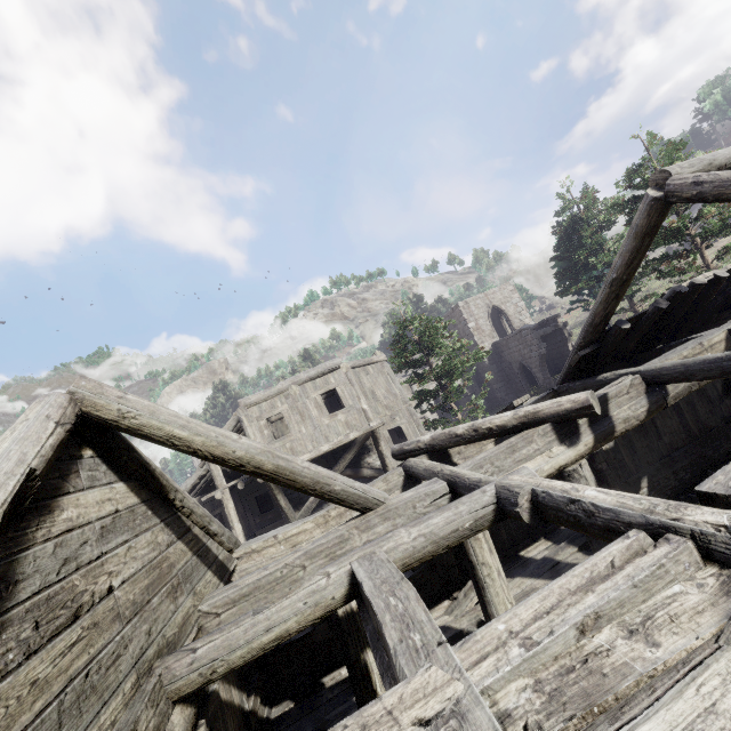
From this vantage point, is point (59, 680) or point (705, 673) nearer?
point (705, 673)

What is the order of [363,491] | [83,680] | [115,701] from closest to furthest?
[83,680] < [115,701] < [363,491]

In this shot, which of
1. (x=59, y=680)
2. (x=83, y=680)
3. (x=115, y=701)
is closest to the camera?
(x=59, y=680)

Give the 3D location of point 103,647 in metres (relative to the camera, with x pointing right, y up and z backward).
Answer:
(-2.33, -2.50, -3.25)

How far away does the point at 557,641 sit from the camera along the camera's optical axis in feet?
6.86

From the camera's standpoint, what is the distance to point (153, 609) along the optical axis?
164 inches

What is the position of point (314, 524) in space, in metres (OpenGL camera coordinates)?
(-1.11, -3.48, -7.98)

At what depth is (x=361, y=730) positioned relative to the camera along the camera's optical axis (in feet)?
6.75

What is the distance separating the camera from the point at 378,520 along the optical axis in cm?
575

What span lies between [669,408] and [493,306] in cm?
2406

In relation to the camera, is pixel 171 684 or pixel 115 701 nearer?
pixel 115 701

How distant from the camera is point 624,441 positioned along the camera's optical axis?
9.76m

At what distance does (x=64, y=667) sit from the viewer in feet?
9.19

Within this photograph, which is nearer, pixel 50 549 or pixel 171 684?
pixel 50 549

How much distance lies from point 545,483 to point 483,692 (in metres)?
2.42

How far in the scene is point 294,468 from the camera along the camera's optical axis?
529 centimetres

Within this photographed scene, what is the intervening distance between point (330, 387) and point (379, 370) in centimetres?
363

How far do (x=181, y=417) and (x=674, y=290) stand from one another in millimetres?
10053

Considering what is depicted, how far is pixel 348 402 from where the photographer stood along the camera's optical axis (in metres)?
14.9

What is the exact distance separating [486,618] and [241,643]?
4.20 m

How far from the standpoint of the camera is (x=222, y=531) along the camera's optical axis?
280 inches

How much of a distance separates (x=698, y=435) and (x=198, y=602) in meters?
12.8

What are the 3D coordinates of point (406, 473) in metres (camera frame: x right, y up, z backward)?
(0.95, -2.54, -8.60)
